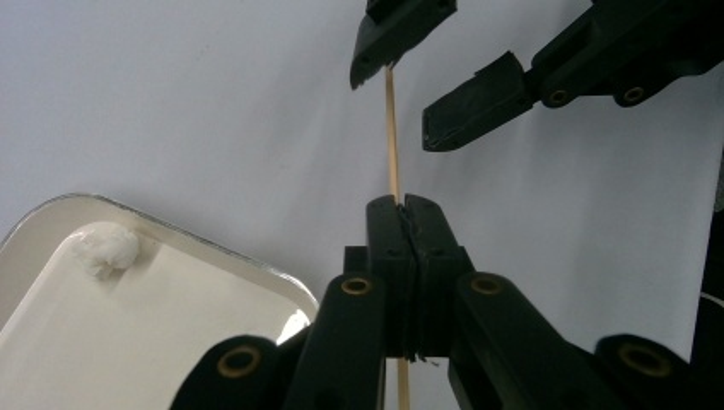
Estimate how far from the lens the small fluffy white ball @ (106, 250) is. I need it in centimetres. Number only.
15.4
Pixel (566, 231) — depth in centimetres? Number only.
16.4
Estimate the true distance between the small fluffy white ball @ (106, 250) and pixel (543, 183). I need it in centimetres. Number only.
19.4
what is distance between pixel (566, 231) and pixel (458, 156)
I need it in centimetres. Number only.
5.8
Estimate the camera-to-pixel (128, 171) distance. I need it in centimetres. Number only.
18.8
